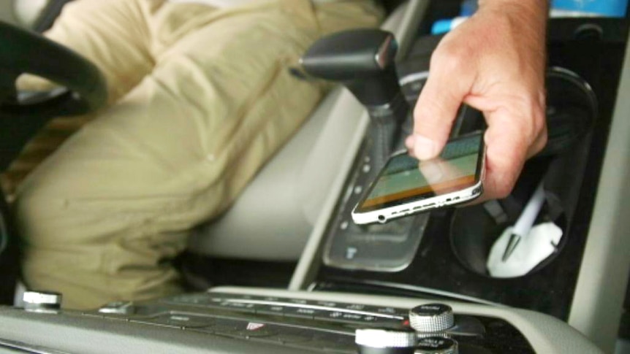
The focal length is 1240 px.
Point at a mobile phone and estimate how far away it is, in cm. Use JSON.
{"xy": [425, 182], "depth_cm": 81.6}
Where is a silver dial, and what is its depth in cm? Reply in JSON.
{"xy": [431, 317], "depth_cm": 70.6}
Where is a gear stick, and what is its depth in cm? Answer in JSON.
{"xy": [365, 80], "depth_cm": 93.3}
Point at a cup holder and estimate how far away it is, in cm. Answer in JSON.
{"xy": [555, 175], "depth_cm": 96.9}
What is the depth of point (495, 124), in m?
0.838
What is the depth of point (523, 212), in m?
0.977
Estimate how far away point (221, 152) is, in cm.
111.3
